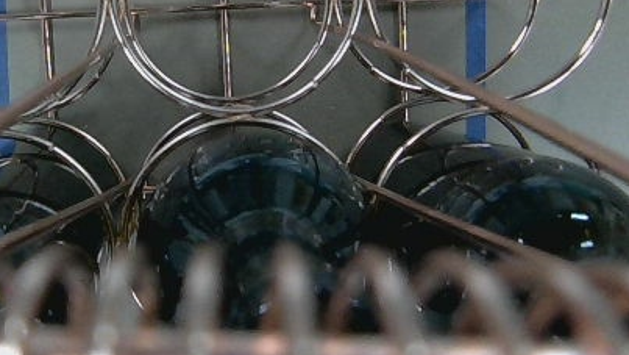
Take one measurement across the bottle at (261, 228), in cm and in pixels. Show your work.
True span ≈ 6.3 cm
Edge pixels: (140, 217), (356, 238)
Span in the image = sqrt((356 - 140)^2 + (238 - 217)^2) = 217 px
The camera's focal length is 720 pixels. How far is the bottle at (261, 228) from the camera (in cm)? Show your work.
Distance = focal length * true span / span in the image = 720 * 6.3 / 217 = 20.9 cm
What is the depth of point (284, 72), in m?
0.358
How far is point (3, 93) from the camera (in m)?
0.357
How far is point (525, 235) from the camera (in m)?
0.198
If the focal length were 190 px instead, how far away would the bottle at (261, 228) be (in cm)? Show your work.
Distance = focal length * true span / span in the image = 190 * 6.3 / 217 = 5.5 cm
